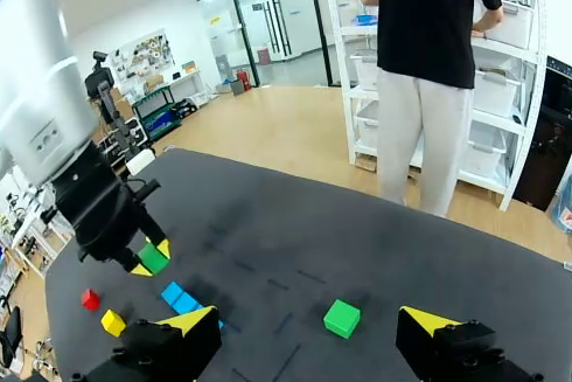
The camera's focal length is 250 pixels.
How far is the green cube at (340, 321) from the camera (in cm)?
27.4
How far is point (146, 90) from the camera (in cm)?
260.5
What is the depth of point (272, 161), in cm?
188.6
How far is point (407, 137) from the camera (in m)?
0.764
